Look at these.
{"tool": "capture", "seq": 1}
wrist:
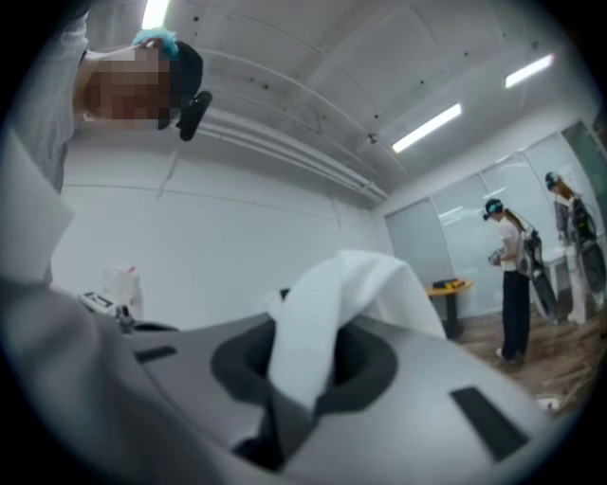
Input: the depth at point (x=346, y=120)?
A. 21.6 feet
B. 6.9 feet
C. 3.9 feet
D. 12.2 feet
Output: B.
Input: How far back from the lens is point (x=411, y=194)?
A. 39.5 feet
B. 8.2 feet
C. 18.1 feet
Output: B.
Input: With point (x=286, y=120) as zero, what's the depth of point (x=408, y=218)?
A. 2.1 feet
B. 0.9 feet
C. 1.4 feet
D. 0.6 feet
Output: A.
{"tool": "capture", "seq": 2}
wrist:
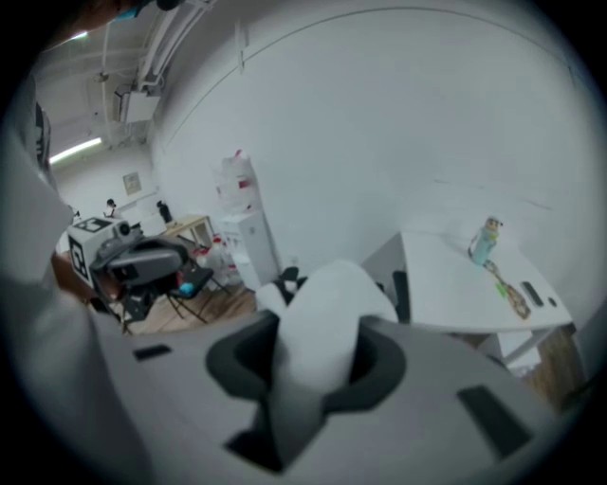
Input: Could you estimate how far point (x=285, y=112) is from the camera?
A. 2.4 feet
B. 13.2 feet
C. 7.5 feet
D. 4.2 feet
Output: A.
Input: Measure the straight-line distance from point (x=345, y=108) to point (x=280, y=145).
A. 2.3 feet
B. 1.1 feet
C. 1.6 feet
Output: C.
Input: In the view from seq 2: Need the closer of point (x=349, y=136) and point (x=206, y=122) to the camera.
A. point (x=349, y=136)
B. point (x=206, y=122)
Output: A.
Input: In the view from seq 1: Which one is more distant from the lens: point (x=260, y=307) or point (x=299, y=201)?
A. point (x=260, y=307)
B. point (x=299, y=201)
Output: B.
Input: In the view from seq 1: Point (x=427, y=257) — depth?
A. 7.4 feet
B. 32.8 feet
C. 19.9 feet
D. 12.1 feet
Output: A.
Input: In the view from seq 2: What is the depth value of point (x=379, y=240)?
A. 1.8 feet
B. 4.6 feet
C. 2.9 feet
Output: C.
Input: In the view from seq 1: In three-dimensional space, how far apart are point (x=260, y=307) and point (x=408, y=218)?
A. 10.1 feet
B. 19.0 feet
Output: A.
